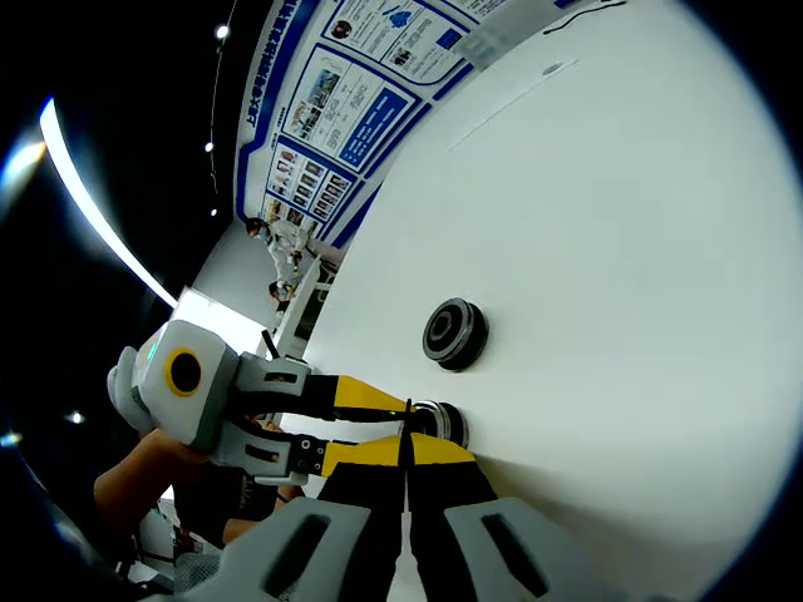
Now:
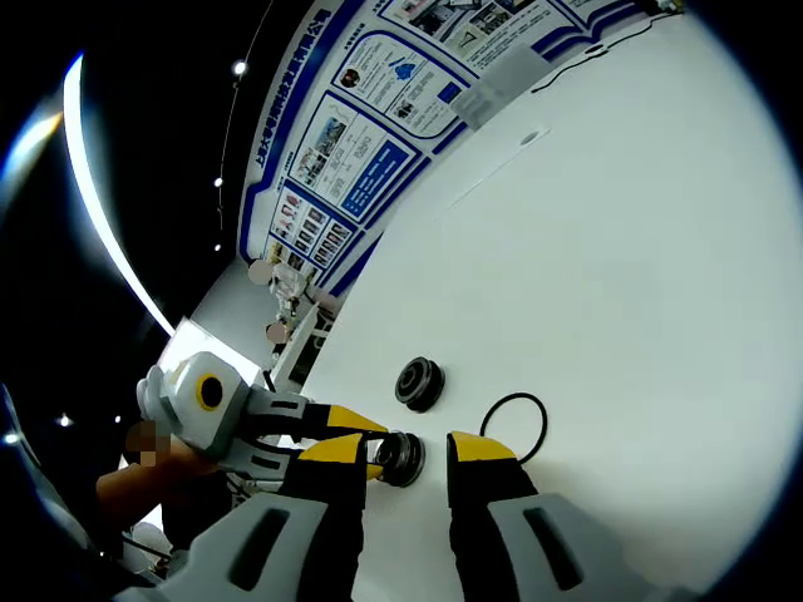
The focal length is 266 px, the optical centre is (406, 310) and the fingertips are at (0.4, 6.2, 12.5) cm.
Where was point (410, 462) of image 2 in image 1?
[452, 441]
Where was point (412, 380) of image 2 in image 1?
[447, 330]
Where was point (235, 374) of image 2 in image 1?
[218, 343]
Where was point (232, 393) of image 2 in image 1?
[215, 368]
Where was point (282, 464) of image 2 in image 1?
[282, 455]
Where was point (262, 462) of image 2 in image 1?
[259, 453]
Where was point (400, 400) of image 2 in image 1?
[432, 357]
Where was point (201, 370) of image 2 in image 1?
[170, 347]
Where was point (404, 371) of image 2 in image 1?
[434, 318]
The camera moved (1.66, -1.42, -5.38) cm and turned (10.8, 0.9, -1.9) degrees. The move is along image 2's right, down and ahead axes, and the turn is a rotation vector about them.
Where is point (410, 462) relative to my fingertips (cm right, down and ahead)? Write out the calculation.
Match in image 1: (452, 441)
Lens distortion: too large to triangulate
Estimated depth ≈ 16.0 cm
Right of the camera ≈ 0.2 cm
Down from the camera ≈ 10.3 cm
Offset = (right, down, depth) - fingertips = (0.2, 10.3, 16.0) - (0.4, 6.2, 12.5) = (-0.2, 4.1, 3.5) cm
Between the fingers? no
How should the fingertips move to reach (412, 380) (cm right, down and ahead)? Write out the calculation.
Match in image 1: (447, 330)
Lens distortion: small
Corrected for the turn = (447, 330) rotated by (-10.8, -0.9, 1.9) degrees = (442, 383)
Disparity in x = 442 - 412 = 30 px
Pixels from centre = 442 - 406 = 36 px
Depth = (focal length · move right - pixels from centre · move ahead) / disparity = (266 · 1.66 - 36 · (-5.38)) / 30 = (441.56 - (-193.68)) / 30 = 635.24 / 30 = 21.2 cm
Right of the camera = (x - centre x) · depth / focal length = (412 - 406) · 21.2 / 266 = 0.5 cm
Down from the camera = (y - centre y) · depth / focal length = (380 - 310) · 21.2 / 266 = 5.6 cm
Offset = (right, down, depth) - fingertips = (0.5, 5.6, 21.2) - (0.4, 6.2, 12.5) = (0.1, -0.6, 8.7) cm
Between the fingers? no
